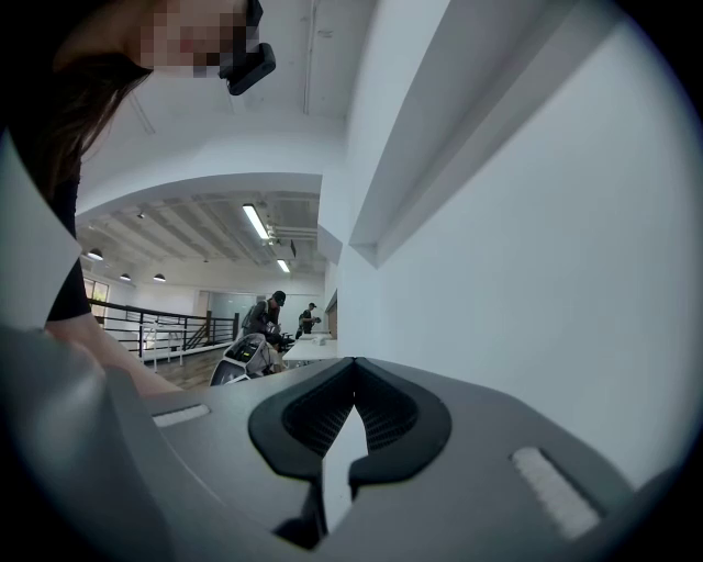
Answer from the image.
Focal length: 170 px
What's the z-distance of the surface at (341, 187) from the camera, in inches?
about 40.5 in

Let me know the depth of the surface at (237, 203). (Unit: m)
about 2.658 m

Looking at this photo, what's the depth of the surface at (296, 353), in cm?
about 129.0 cm

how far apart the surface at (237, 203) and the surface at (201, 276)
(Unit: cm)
about 453.5 cm

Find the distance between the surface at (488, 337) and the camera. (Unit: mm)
about 252 mm

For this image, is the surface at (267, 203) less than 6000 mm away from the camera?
yes

